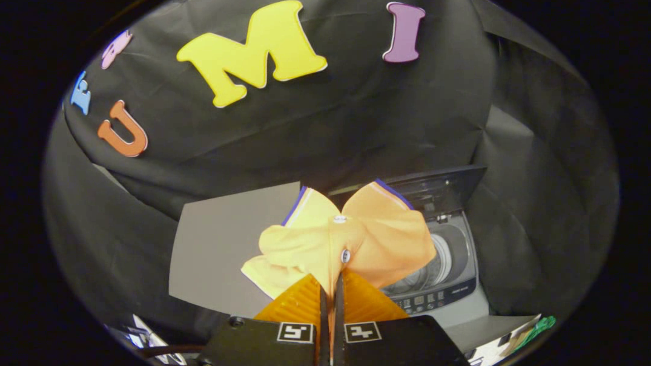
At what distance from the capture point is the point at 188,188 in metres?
0.834

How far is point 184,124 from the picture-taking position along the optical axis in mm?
527

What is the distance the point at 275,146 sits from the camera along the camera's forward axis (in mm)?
741

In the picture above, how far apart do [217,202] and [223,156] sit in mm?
368

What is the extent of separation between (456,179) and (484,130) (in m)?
0.464

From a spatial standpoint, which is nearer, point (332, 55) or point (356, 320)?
point (356, 320)

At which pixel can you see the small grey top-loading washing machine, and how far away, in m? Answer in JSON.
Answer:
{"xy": [443, 290], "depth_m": 0.367}

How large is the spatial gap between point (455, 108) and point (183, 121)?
39.46 inches

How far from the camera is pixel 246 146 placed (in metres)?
0.702

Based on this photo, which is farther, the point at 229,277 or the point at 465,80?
the point at 465,80

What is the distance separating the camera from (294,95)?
54.3 centimetres

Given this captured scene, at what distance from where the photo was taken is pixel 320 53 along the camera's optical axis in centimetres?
42.0

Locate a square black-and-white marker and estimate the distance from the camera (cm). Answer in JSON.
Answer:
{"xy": [295, 332], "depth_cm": 5.4}

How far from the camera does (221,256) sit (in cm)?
31.5

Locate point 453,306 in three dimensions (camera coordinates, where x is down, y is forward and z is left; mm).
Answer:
(410, 356, -374)

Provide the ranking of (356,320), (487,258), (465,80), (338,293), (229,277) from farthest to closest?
(487,258) > (465,80) > (229,277) > (338,293) > (356,320)

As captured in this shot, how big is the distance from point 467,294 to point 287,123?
2.757 feet

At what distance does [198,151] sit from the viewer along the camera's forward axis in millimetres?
663

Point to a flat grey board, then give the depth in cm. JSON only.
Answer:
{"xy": [225, 251], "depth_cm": 32.2}

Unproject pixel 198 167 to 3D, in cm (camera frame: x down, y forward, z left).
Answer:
(-8.7, 74.4, 57.2)
